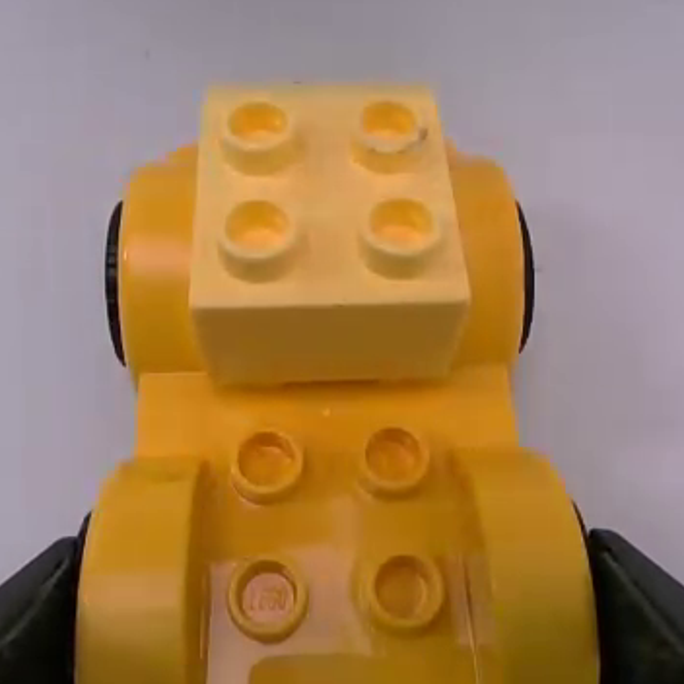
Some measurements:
The block at column 325, row 247 has a depth from the camera of 3 inches.
